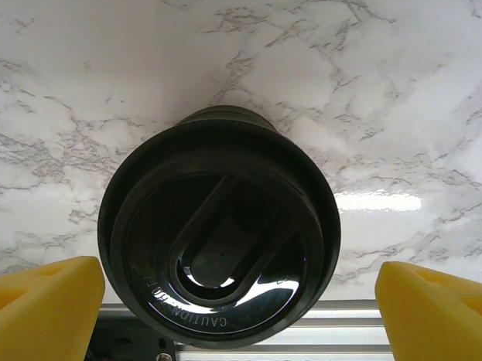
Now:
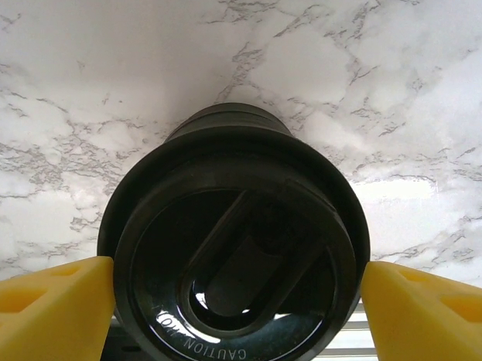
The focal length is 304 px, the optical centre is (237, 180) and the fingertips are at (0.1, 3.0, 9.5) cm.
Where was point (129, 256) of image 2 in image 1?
[125, 230]
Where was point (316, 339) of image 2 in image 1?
[289, 310]
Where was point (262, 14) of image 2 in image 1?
[254, 26]
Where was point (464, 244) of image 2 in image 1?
[439, 244]
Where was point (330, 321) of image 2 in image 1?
[301, 294]
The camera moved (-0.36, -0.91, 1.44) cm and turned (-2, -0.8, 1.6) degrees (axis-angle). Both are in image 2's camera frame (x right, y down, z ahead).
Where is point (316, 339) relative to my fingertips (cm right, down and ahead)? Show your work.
In image 1: (289, 310)
Lens distortion: small
Corrected for the turn = (289, 310) rotated by (2, 0.8, -1.6) degrees = (296, 296)
Parallax in y = 296 - 339 = -43 px
Pixels from centre = 296 - 180 = 116 px
Depth = (focal length * move down - pixels from centre * move ahead) / parallax = (304 * (-0.91) - 116 * 1.44) / (-43) = (-276.64 - 167.04) / (-43) = -443.68 / (-43) = 10.3 cm
Right of the camera = (x - centre x) * depth / focal length = (316 - 237) * 10.3 / 304 = 2.7 cm
Down from the camera = (y - centre y) * depth / focal length = (339 - 180) * 10.3 / 304 = 5.4 cm
Offset = (right, down, depth) - fingertips = (2.7, 5.4, 10.3) - (0.1, 3.0, 9.5) = (2.6, 2.4, 0.8) cm
Would the fingertips close on that exact spot? no
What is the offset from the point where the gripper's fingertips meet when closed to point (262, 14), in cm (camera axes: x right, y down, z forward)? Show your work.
In image 1: (254, 26)
Lens distortion: small
Corrected for the turn = (254, 26) rotated by (2, 0.8, -1.6) degrees = (254, 12)
Parallax in x = 254 - 262 = -8 px, too small to triangulate
Estimated depth ~ 17.0 cm
Right of the camera = (x - centre x) * depth / focal length = (262 - 237) * 17.0 / 304 = 1.4 cm
Down from the camera = (y - centre y) * depth / focal length = (14 - 180) * 17.0 / 304 = -9.3 cm
Offset = (right, down, depth) - fingertips = (1.4, -9.3, 17.0) - (0.1, 3.0, 9.5) = (1.3, -12.3, 7.5) cm
Would the fingertips close on that exact spot? no
